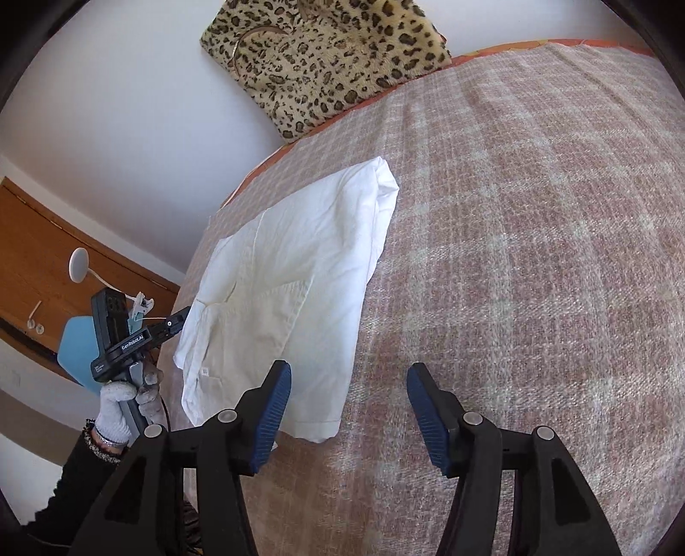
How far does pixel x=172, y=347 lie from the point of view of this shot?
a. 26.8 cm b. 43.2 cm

b.

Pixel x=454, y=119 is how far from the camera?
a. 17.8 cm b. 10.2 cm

a.

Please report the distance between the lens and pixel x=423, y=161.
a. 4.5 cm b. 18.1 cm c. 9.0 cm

b.

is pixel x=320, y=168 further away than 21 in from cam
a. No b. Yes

a.

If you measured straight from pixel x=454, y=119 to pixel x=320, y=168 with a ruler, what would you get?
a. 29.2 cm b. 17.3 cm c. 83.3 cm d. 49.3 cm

b.

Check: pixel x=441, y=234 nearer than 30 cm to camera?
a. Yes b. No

a.

